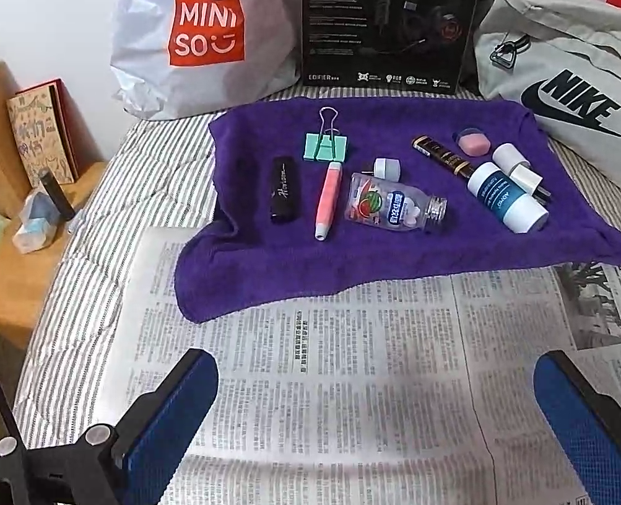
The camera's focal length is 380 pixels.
the purple towel seen at (382, 261) to the newspaper seen at (356, 402) dist: 0.102 m.
dist the pink pen seen at (328, 199) to the dark gold-banded tube seen at (440, 155): 0.132 m.
the pink case seen at (472, 140) distance from lens: 0.364 m.
the blue-white bottle seen at (506, 196) z distance from camera: 0.293 m.
farther item, the newspaper seen at (356, 402) vs point (311, 210): Point (311, 210).
the black tube seen at (283, 192) distance from viewpoint: 0.335 m.
the green binder clip seen at (328, 145) / the grey Nike bag seen at (605, 93) distance: 0.321 m.
